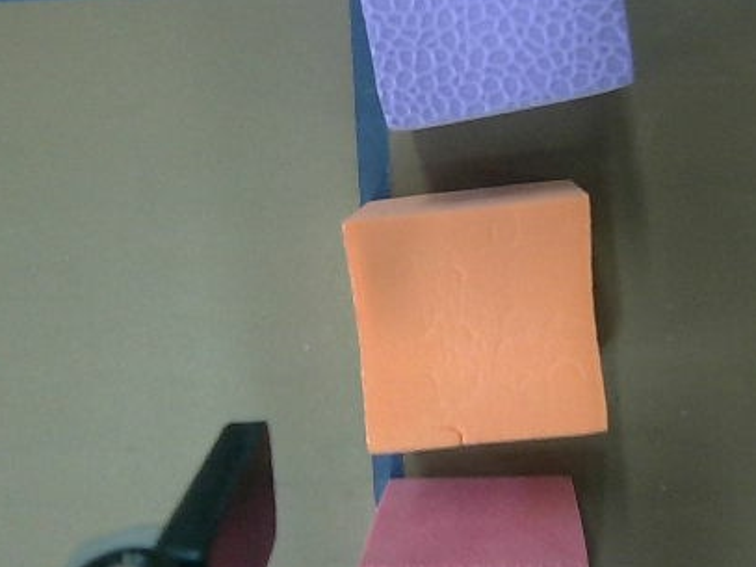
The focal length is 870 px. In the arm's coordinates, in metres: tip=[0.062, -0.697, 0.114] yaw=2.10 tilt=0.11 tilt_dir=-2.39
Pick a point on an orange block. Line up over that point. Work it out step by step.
Orange block: at (469, 279)
Where the gripper would land: (527, 363)
Gap right in the image ≈ -0.014 m
Gap up in the image ≈ 0.021 m
Image right, in the arm's axes = (cos(yaw), sin(yaw)) = (cos(2.10), sin(2.10)) = (-0.505, 0.863)
Image up, in the arm's axes = (-sin(yaw), cos(yaw)) = (-0.863, -0.505)
Move = gap right × image right + gap up × image up = -0.014 × (-0.505, 0.863) + 0.021 × (-0.863, -0.505) = (-0.011, -0.023) m
Goal = tip + move = (0.062, -0.697) + (-0.011, -0.023) = (0.051, -0.720) m
Length of the move = √((-0.011)² + (-0.023)²) = 0.025 m
Lined up before the move (within 0.02 m)? 0.025 ≥ 0.02, so no
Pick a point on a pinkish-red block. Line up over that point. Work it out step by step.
Pinkish-red block: at (474, 566)
Where the gripper would land: (527, 363)
Gap right in the image ≈ -0.014 m
Gap up in the image ≈ -0.053 m
Image right, in the arm's axes = (cos(yaw), sin(yaw)) = (cos(2.10), sin(2.10)) = (-0.505, 0.863)
Image up, in the arm's axes = (-sin(yaw), cos(yaw)) = (-0.863, -0.505)
Move = gap right × image right + gap up × image up = -0.014 × (-0.505, 0.863) + (-0.053) × (-0.863, -0.505) = (0.053, 0.015) m
Goal = tip + move = (0.062, -0.697) + (0.053, 0.015) = (0.115, -0.682) m
Length of the move = √(0.053² + 0.015²) = 0.055 m
Lined up before the move (within 0.02 m)? 0.055 ≥ 0.02, so no
